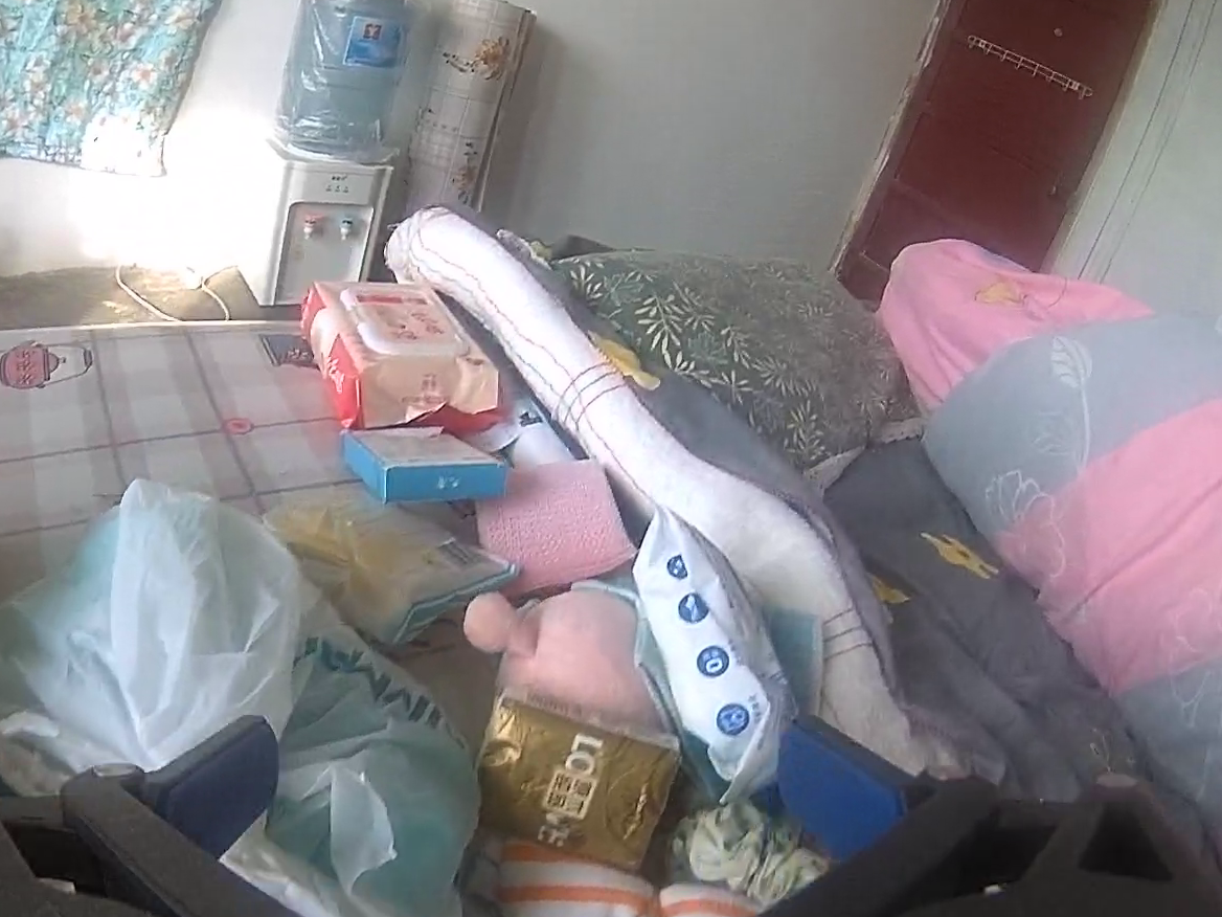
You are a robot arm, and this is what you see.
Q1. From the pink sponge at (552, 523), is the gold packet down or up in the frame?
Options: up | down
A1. down

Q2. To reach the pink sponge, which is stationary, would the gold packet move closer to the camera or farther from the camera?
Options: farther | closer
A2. farther

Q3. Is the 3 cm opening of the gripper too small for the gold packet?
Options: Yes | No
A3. Yes

